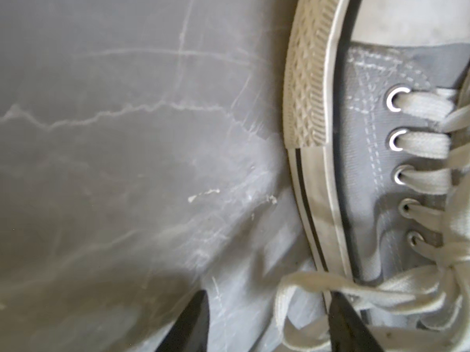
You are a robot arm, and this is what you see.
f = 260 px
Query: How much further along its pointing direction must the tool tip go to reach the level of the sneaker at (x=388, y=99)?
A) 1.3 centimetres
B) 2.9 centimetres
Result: B)
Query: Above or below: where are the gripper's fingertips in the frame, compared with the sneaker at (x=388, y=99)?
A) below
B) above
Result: A)
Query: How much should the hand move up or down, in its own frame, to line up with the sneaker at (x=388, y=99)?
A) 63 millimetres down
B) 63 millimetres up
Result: B)
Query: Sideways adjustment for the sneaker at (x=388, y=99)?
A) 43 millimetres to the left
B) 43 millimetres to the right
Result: B)
